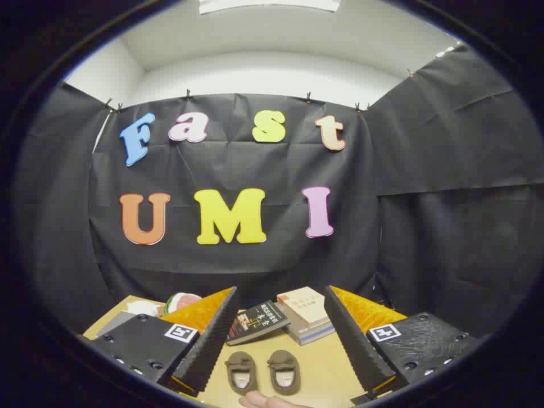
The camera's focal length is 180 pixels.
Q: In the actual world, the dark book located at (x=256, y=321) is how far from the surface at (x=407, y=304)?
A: 778 mm
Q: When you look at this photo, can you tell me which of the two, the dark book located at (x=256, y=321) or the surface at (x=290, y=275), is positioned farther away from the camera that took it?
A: the surface at (x=290, y=275)
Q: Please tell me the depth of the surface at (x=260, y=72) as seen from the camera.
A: 1162 mm
